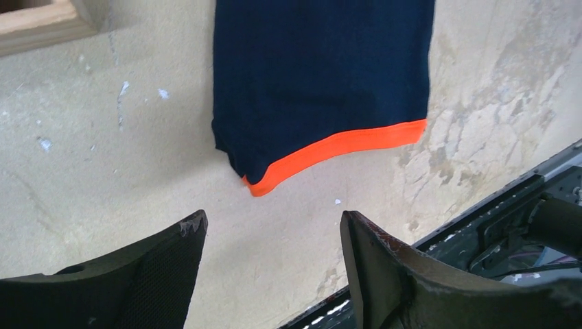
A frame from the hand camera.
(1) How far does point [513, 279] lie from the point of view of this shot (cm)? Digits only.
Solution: 42.5
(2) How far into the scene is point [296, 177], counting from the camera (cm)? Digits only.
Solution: 24.2
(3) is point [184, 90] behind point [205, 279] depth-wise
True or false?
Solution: false
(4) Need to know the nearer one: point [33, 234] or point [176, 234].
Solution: point [176, 234]
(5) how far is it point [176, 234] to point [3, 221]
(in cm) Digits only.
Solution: 14.1
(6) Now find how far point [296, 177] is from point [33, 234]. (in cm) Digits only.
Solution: 17.6
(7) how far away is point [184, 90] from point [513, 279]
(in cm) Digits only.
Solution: 50.3
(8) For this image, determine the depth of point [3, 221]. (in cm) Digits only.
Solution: 17.1
